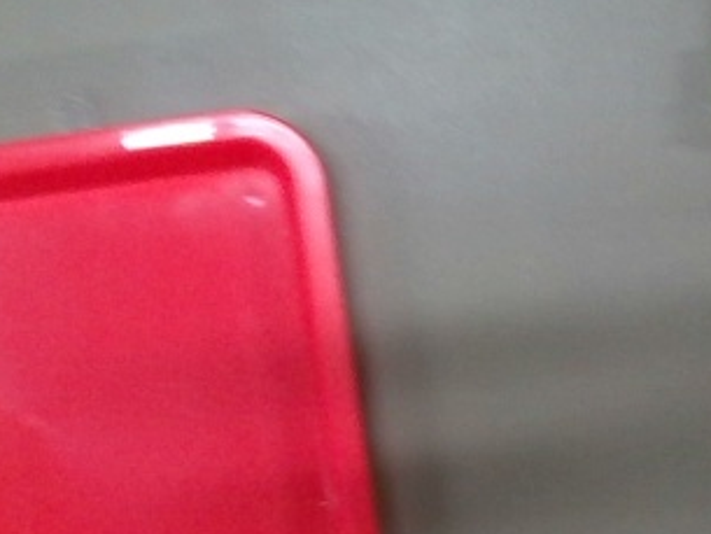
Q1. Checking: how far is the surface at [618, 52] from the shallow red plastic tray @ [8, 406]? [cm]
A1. ~34.4 centimetres

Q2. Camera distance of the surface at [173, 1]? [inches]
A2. Looks like 17.1 inches.

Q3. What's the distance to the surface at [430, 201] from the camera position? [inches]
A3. I'd say 17.1 inches.

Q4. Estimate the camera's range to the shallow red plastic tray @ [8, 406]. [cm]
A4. Close to 45.6 centimetres.

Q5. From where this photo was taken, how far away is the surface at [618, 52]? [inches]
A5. Looks like 16.7 inches.

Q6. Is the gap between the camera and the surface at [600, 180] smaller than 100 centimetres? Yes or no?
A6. Yes.

